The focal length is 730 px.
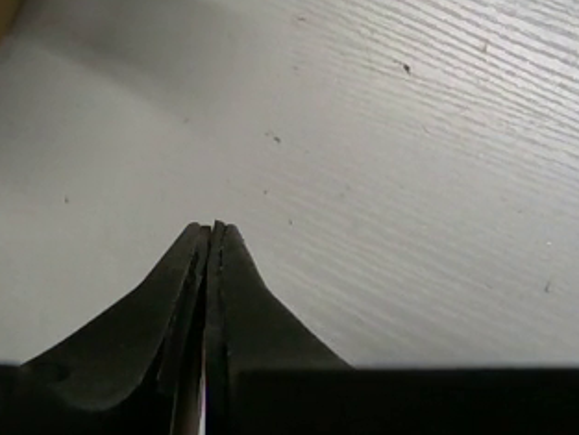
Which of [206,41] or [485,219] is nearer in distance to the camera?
[485,219]

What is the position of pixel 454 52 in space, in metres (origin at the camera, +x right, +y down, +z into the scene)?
(0.064, -0.065, 0.284)

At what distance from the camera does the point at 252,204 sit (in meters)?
0.31

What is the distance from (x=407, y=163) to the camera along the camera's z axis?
289 mm

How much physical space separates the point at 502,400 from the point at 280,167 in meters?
0.28

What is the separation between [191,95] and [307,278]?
9.7 centimetres

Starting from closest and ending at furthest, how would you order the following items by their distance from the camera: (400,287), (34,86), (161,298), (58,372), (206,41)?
(58,372) < (161,298) < (400,287) < (206,41) < (34,86)

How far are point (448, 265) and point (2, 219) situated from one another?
21.8 centimetres

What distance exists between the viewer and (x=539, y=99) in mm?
273

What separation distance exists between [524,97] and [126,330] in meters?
0.22

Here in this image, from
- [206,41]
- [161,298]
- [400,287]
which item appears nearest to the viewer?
[161,298]

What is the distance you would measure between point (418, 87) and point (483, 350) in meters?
0.10

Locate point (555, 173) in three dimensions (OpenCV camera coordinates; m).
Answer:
(0.097, -0.017, 0.271)

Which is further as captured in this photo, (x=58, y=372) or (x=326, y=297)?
(x=326, y=297)

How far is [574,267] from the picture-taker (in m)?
0.27

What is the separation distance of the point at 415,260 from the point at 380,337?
0.111 feet

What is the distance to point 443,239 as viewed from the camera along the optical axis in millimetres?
285

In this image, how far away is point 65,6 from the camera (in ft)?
1.13

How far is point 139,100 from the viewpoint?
331 mm

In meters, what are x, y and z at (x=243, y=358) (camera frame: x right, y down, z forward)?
(-0.005, 0.015, 0.082)

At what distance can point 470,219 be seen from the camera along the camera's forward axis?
28.1cm

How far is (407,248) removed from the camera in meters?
0.29

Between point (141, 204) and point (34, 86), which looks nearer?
point (141, 204)
